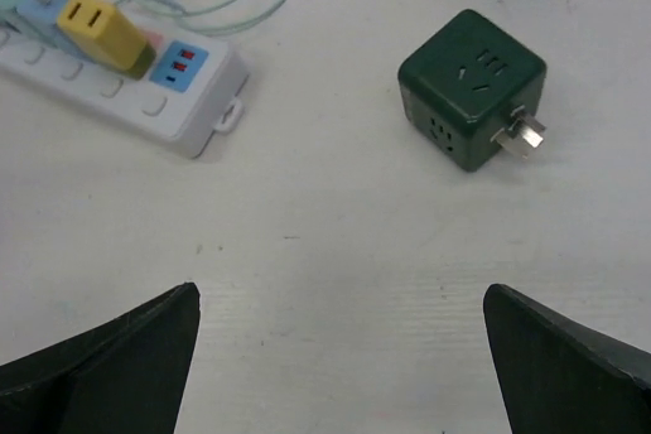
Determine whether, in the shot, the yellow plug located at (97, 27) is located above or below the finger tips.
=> Above
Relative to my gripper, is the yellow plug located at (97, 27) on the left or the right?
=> Left
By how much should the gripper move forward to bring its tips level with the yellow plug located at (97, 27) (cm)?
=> Roughly 20.4 centimetres
